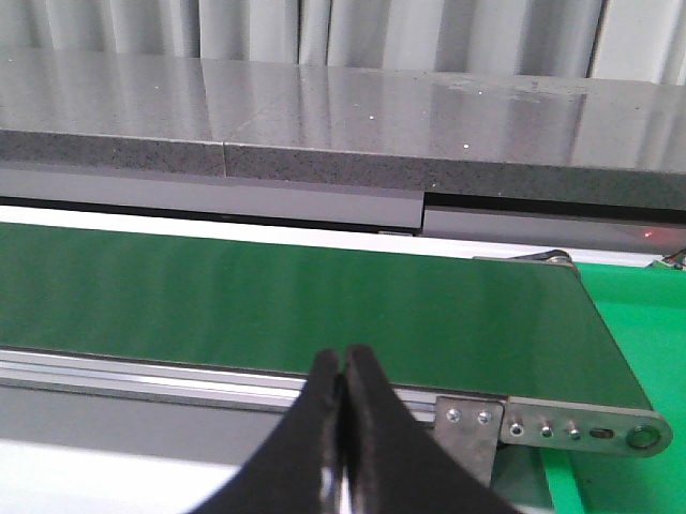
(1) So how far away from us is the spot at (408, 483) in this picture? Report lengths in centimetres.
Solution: The spot at (408, 483) sits about 6.6 cm away.
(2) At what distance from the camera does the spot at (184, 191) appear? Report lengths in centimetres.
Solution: 61.0 cm.
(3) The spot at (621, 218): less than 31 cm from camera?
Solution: No.
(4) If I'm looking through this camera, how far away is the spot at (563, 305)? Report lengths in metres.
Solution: Around 0.352 m.
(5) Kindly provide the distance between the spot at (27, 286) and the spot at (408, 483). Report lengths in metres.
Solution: It's about 0.356 m.
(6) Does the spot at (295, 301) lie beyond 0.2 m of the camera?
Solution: Yes.
